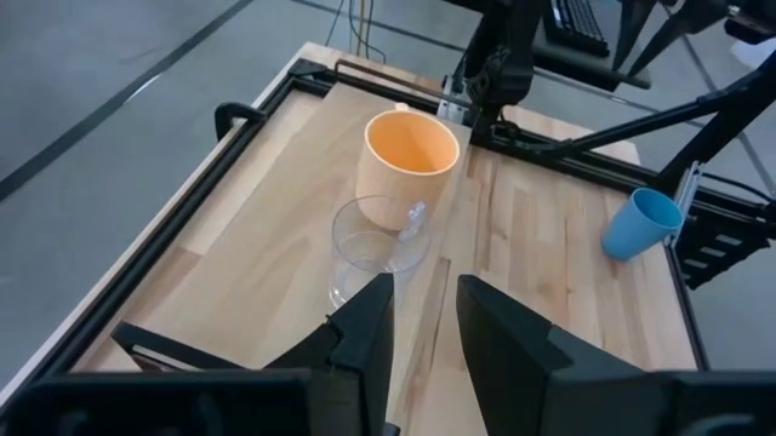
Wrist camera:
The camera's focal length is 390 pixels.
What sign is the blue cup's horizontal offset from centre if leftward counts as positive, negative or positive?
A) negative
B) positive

A) negative

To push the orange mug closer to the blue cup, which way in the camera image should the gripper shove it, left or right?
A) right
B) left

A) right

